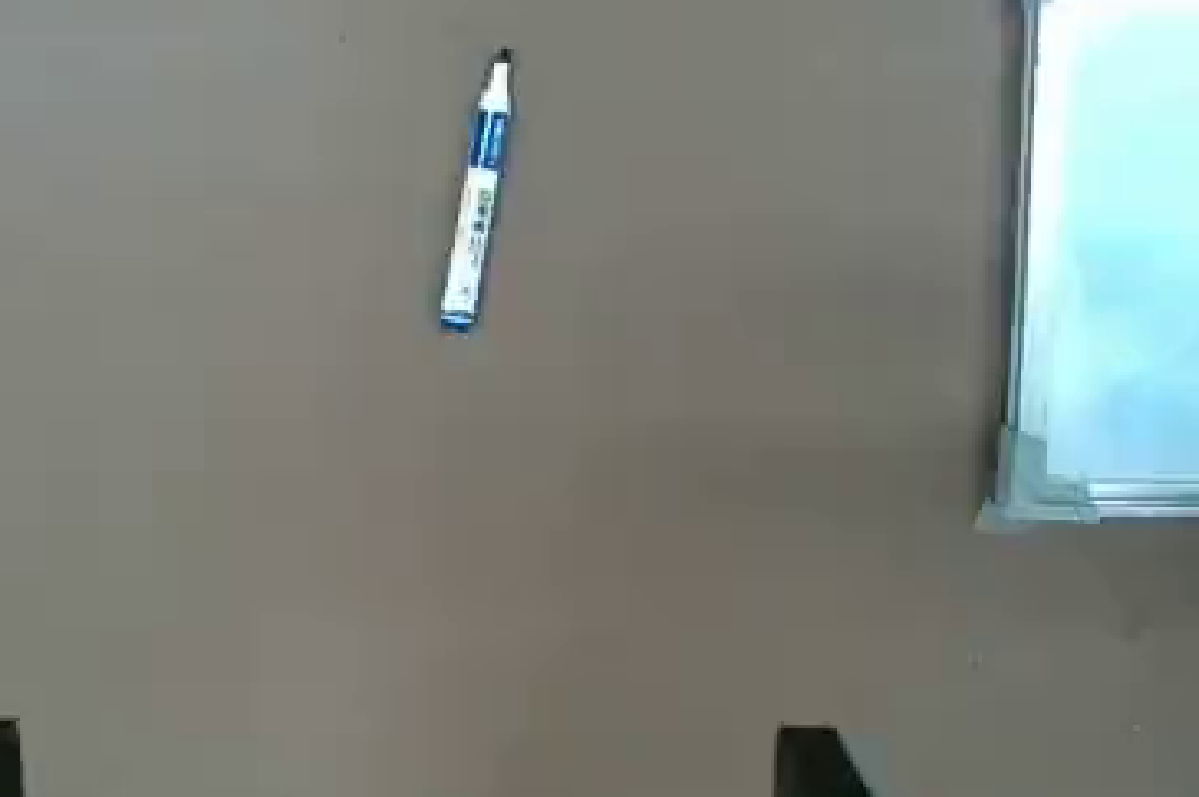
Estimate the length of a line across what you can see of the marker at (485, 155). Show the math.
Physical size ~ 13.4 cm
Edges: (456, 331), (502, 55)
Size in pixels = sqrt((502 - 456)**2 + (331 - 55)**2) = 280 px
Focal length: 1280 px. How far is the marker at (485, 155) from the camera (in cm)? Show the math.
Depth = focal length * physical size / size in pixels = 1280 * 13.4 / 280 = 61.3 cm
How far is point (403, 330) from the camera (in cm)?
63.7
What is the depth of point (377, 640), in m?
0.661
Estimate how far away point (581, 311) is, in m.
0.634
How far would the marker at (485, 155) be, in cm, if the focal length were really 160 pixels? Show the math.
Depth = focal length * physical size / size in pixels = 160 * 13.4 / 280 = 7.7 cm
